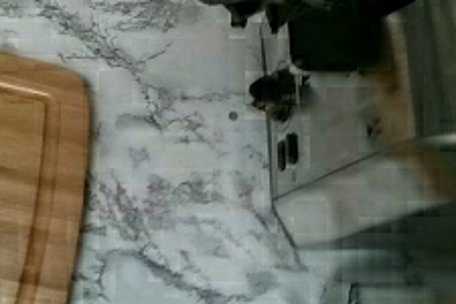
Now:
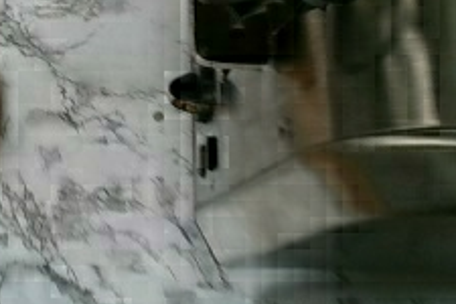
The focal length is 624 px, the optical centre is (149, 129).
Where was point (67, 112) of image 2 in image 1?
[152, 115]
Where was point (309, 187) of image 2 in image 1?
[395, 177]
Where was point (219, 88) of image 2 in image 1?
[298, 90]
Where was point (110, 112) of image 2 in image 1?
[190, 114]
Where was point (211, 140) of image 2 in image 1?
[291, 137]
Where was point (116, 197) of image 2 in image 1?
[199, 190]
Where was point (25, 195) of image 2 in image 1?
[118, 191]
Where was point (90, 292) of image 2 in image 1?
[180, 275]
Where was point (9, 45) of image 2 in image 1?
[97, 58]
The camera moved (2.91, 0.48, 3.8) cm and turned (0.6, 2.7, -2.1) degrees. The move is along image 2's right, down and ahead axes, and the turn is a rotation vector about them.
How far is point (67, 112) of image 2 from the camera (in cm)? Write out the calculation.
Match in image 1: (152, 115)
Lens distortion: small
With the camera's turn undone = (152, 115) rotated by (-0.6, -2.7, 2.1) degrees = (123, 121)
Parallax in x = 123 − 67 = 56 px
Pixels from centre = 123 − 149 = -26 px
Depth = (focal length × move right − pixels from centre × move ahead) ÷ parallax = (624 × 2.91 − (-26) × 3.8) ÷ 56 = (1815.84 − (-98.8)) ÷ 56 = 1914.64 ÷ 56 = 34.2 cm
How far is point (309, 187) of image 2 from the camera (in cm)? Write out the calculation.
Match in image 1: (395, 177)
Lens distortion: small
With the camera's turn undone = (395, 177) rotated by (-0.6, -2.7, 2.1) degrees = (360, 191)
Parallax in x = 360 − 309 = 51 px
Pixels from centre = 360 − 149 = 211 px
Depth = (focal length × move right − pixels from centre × move ahead) ÷ parallax = (624 × 2.91 − 211 × 3.8) ÷ 51 = (1815.84 − 801.8) ÷ 51 = 1014.04 ÷ 51 = 19.9 cm
